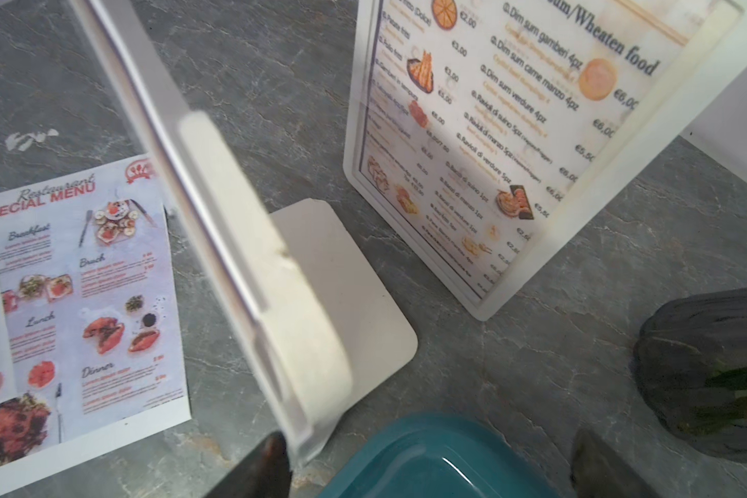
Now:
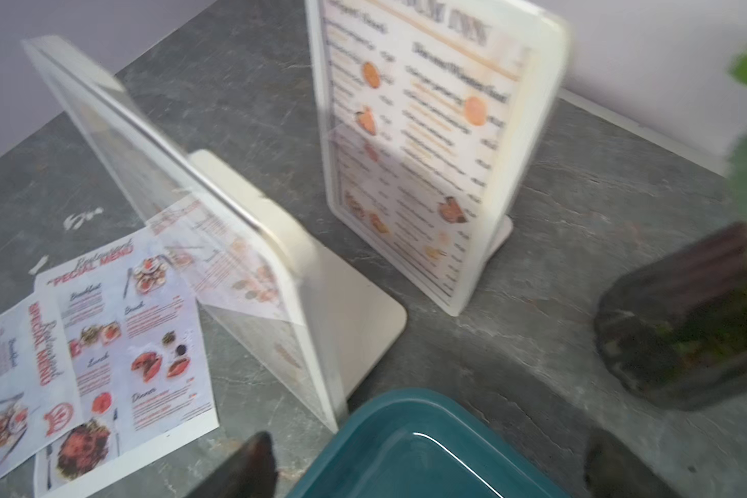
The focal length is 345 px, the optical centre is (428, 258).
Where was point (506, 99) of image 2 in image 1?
[653, 69]
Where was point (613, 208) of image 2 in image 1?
[660, 220]
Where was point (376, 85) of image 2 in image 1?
[449, 25]
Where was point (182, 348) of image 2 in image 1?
[150, 318]
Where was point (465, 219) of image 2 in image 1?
[531, 216]
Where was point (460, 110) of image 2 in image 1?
[573, 76]
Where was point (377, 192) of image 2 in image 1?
[414, 164]
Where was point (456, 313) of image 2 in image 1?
[484, 318]
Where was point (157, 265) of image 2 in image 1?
[125, 212]
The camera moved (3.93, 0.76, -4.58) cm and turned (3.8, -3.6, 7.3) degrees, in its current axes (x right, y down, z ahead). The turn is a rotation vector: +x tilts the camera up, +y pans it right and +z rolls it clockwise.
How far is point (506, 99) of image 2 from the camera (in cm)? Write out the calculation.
In image 1: (653, 69)
Lens distortion: small, but non-square pixels can throw off triangulation
Depth ≈ 16.0 cm
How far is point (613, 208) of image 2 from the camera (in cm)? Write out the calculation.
In image 1: (660, 220)
Lens distortion: small
Without the rotation = (660, 220) rotated by (-3.8, 3.6, -7.3) degrees = (685, 210)
Parallax in x = 685 - 613 = 72 px
Pixels from centre = 685 - 428 = 257 px
Depth = (focal length × move right - pixels from centre × move ahead) / parallax = (345 × 3.93 - 257 × (-4.58)) / 72 = (1355.85 - (-1177.06)) / 72 = 2532.91 / 72 = 35.2 cm
